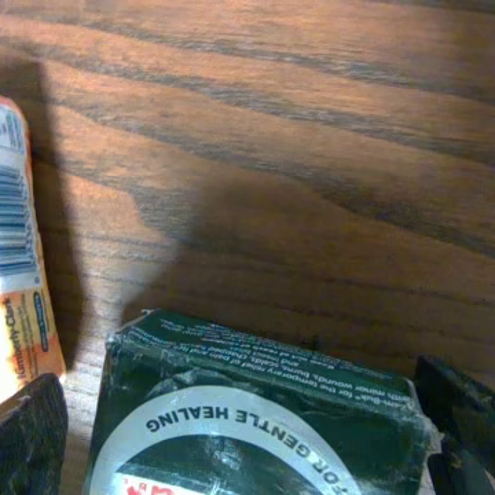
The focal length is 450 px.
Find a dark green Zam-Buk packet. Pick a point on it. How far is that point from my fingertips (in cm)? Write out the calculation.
Where the fingertips would meet: at (227, 409), depth ≈ 9.5 cm
Dark green Zam-Buk packet: at (239, 414), depth ≈ 7.8 cm
Ahead = object depth - fingertip depth = 7.8 - 9.5 = -1.7 cm
Right of the fingertips ≈ 0.2 cm
Down from the fingertips ≈ -0.5 cm
Straight-line distance = sqrt(ahead^2 + right^2 + down^2) = sqrt((-1.7)^2 + 0.2^2 + (-0.5)^2) = 1.8 cm
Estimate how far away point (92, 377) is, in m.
0.116
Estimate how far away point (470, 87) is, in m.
0.092
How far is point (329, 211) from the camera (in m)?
0.100
